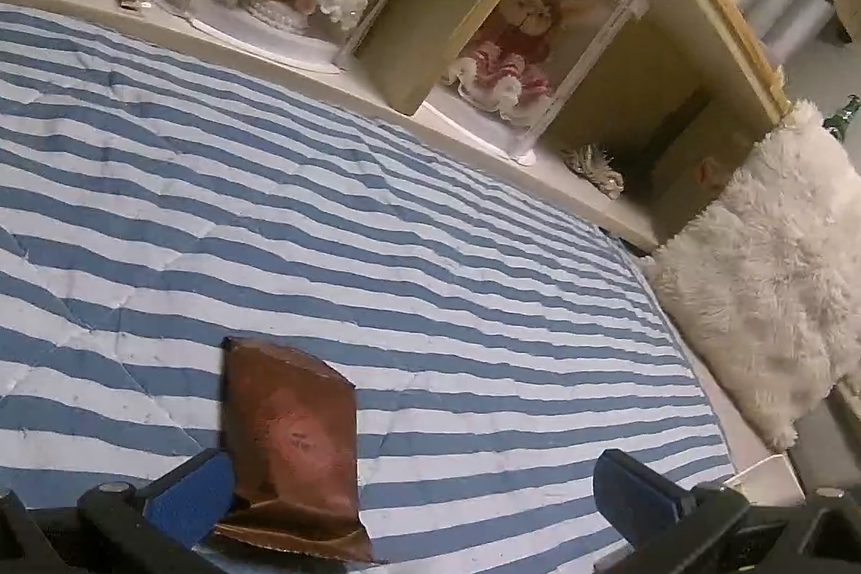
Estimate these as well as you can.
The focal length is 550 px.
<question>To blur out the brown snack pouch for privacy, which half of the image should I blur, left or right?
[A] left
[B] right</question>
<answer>[A] left</answer>
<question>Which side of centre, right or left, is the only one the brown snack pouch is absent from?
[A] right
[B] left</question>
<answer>[A] right</answer>
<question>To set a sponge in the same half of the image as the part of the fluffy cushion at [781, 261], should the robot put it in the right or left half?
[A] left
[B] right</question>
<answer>[B] right</answer>
